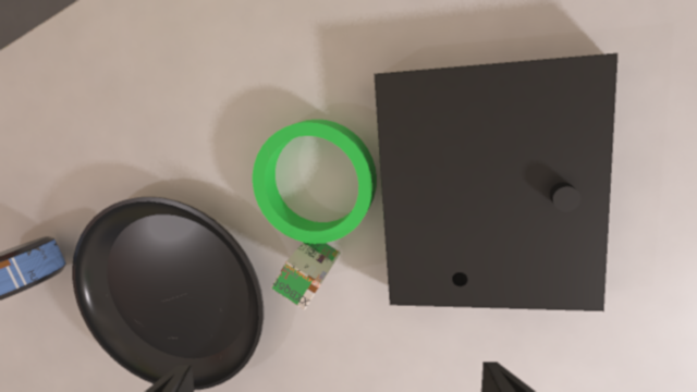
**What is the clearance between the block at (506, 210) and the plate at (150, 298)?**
4.3 in.

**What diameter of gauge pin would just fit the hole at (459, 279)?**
0.5 in.

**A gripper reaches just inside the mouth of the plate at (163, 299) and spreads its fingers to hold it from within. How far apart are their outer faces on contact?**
7.2 in.

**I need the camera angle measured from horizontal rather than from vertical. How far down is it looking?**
70°.

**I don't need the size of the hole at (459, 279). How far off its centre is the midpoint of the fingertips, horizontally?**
2.9 in.

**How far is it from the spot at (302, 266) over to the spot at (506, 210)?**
6.0 in.

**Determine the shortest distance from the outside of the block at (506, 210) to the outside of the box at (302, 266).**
1.7 in.

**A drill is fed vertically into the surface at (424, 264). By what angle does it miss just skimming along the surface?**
90°.

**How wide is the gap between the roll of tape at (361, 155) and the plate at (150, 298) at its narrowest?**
1.4 in.

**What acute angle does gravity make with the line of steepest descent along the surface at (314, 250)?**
0°.

